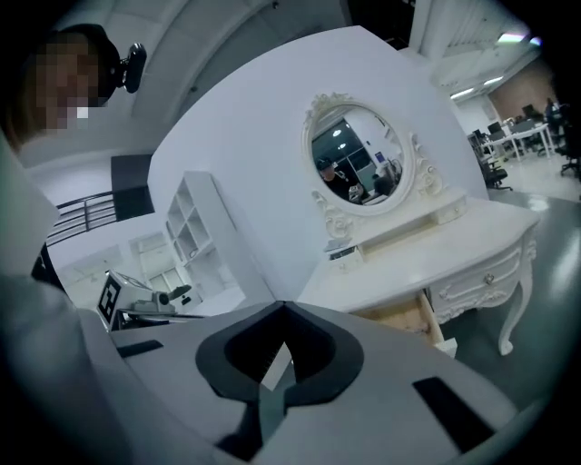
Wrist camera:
is the drawer at (400, 319) closer than 20 centimetres to the camera Answer: No.
I'm wondering how far the spot at pixel (364, 236) is from the drawer at (400, 319). Answer in centimeters. No need to be exact. Answer: About 39 centimetres.
Find out if the spot at pixel (217, 129) is farther than 150 centimetres from the camera Answer: No.
How far away from the viewer does the spot at pixel (364, 236) sit? Answer in centimeters. No need to be exact. Answer: About 62 centimetres.
Is the spot at pixel (188, 153) further back in the scene than the spot at pixel (270, 150)? Answer: Yes.
does the spot at pixel (314, 132) exceed 100 centimetres in distance from the camera Answer: No.
How far does the camera sit from the spot at pixel (390, 133)? Answer in centimeters. No need to be exact. Answer: About 51 centimetres.
